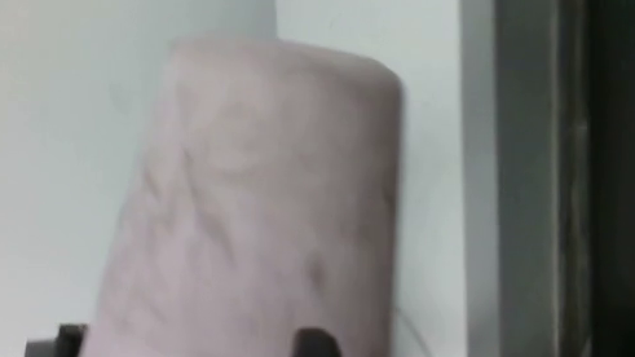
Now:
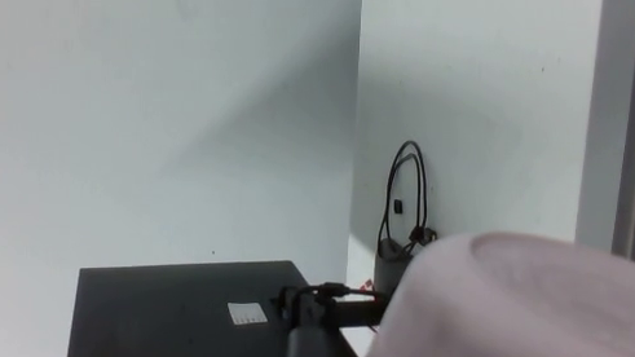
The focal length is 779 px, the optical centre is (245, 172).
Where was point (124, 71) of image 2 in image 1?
[63, 159]
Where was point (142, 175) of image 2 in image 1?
[84, 256]
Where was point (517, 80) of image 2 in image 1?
[407, 126]
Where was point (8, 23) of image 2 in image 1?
out of view
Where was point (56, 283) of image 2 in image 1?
out of view
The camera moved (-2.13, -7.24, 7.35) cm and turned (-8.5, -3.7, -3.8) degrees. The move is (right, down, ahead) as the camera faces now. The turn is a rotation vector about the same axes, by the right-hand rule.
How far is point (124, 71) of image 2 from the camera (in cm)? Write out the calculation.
In image 1: (63, 159)
Lens distortion: small
With the camera's turn undone = (63, 159) rotated by (8.5, 3.7, 3.8) degrees = (118, 33)
Shift in y = 33 - 71 = -38 px
Pixels from centre = 33 - 172 = -139 px
Depth = (focal length * move down - pixels from centre * move ahead) / shift = (779 * (-7.24) - (-139) * 7.35) / (-38) = (-5639.96 - (-1021.65)) / (-38) = -4618.31 / (-38) = 121.5 cm
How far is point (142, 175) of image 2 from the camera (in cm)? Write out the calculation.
In image 1: (84, 256)
Lens distortion: small
With the camera's turn undone = (84, 256) rotated by (8.5, 3.7, 3.8) degrees = (135, 131)
Shift in y = 131 - 175 = -44 px
Pixels from centre = 131 - 172 = -41 px
Depth = (focal length * move down - pixels from centre * move ahead) / shift = (779 * (-7.24) - (-41) * 7.35) / (-44) = (-5639.96 - (-301.35)) / (-44) = -5338.61 / (-44) = 121.3 cm
